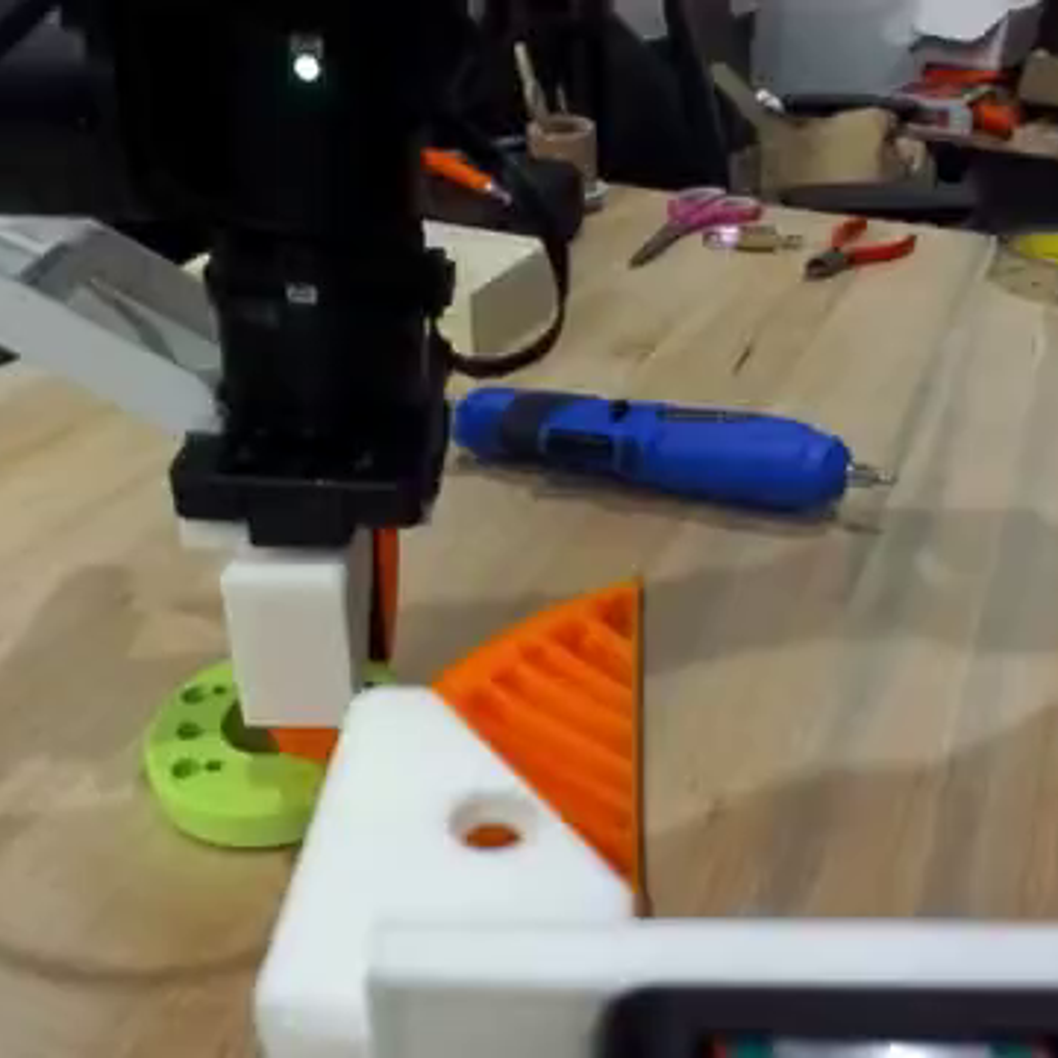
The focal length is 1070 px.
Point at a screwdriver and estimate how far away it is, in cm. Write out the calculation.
Pixel: (706, 454)
Edge pixels: (666, 492), (678, 408)
Span in pixels = sqrt((678 - 666)^2 + (492 - 408)^2) = 85 px
Real span: about 4.2 cm
Distance = focal length * real span / span in pixels = 1070 * 4.2 / 85 = 52.9 cm
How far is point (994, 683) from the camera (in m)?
0.430
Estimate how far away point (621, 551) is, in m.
0.505
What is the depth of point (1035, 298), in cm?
79.4
